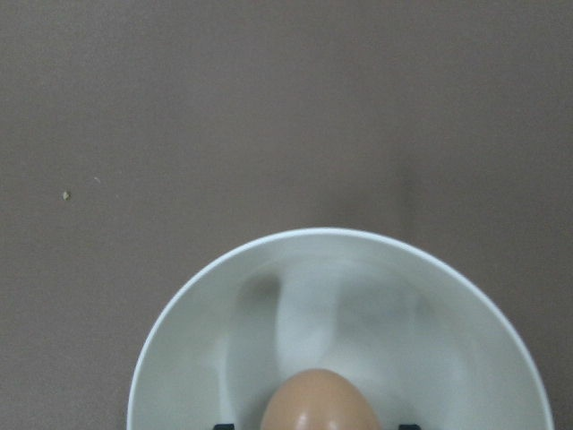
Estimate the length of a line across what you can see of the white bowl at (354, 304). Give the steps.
True size ≈ 12.1 cm
Edges: (152, 329), (513, 329)
Apparent size = 513 - 152 = 361 px
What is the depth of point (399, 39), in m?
0.162
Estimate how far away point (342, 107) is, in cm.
16.5
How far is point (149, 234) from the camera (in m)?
0.177
